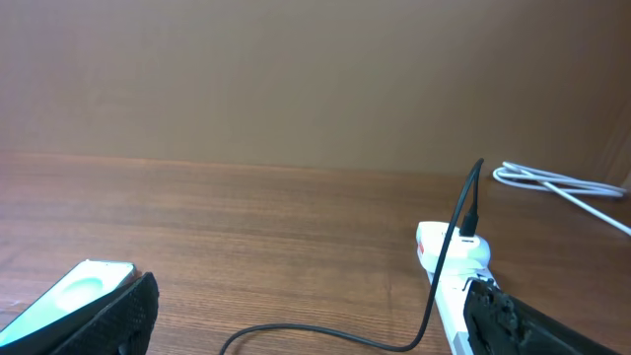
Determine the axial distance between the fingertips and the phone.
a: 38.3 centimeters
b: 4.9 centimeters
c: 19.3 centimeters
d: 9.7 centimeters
c
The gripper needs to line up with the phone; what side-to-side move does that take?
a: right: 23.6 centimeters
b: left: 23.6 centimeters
b
